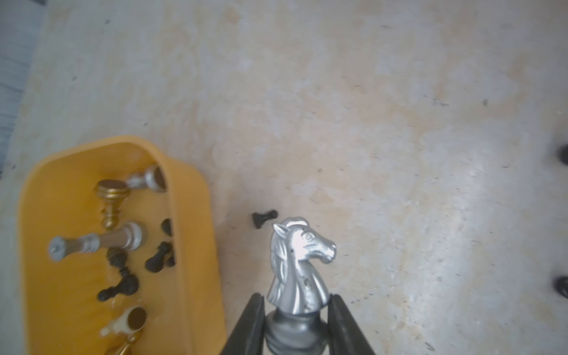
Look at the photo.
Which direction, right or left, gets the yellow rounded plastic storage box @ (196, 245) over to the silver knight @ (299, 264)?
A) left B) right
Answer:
B) right
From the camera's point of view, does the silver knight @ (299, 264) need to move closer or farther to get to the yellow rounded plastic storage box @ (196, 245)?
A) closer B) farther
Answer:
B) farther
